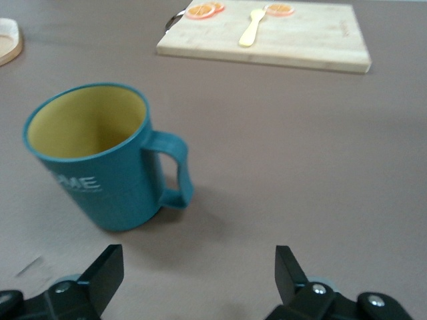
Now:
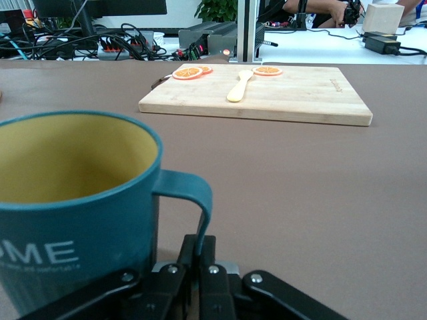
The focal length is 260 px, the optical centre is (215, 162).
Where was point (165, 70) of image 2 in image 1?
[177, 4]
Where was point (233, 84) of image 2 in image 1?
[245, 25]
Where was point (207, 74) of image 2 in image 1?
[219, 12]
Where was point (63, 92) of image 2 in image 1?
[81, 30]
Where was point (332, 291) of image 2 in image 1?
[308, 202]
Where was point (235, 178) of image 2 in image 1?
[244, 120]
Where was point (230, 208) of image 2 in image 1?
[239, 144]
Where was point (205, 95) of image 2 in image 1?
[218, 38]
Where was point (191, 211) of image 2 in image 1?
[209, 146]
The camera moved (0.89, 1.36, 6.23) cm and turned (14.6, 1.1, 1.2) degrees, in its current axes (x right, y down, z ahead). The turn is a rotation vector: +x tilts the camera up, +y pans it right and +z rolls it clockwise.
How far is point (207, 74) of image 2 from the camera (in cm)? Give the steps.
In image 1: (219, 12)
Lens distortion: small
With the camera's turn undone = (219, 12) rotated by (-14.6, -1.1, -1.2) degrees = (212, 90)
Shift in y = 90 - 74 = 16 px
Pixels from centre = 90 - 162 = -72 px
Depth = (focal length * move down - pixels from centre * move ahead) / shift = (260 * 1.36 - (-72) * 6.23) / 16 = (353.6 - (-448.56)) / 16 = 802.16 / 16 = 50.1 cm
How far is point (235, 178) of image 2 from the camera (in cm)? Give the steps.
In image 1: (244, 120)
Lens distortion: small
With the camera's turn undone = (244, 120) rotated by (-14.6, -1.1, -1.2) degrees = (239, 186)
Shift in y = 186 - 178 = 8 px, too small to triangulate
Depth by eye: about 25.8 cm
